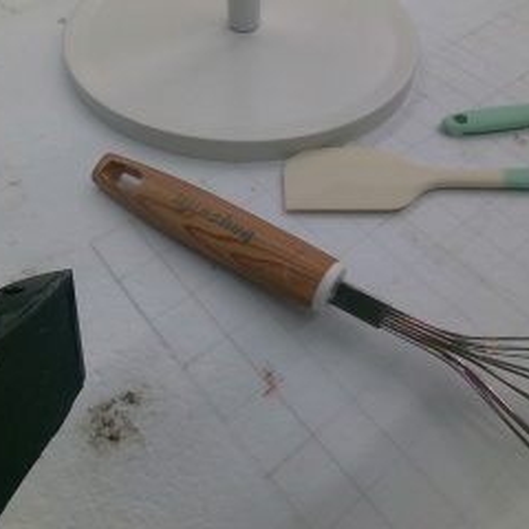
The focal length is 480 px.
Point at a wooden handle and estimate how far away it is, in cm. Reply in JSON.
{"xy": [265, 254], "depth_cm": 17.9}
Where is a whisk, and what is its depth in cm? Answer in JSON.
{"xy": [203, 221], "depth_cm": 19.0}
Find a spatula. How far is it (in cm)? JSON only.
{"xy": [340, 179], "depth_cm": 22.4}
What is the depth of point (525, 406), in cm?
16.9
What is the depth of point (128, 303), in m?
0.19
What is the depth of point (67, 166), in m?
0.23
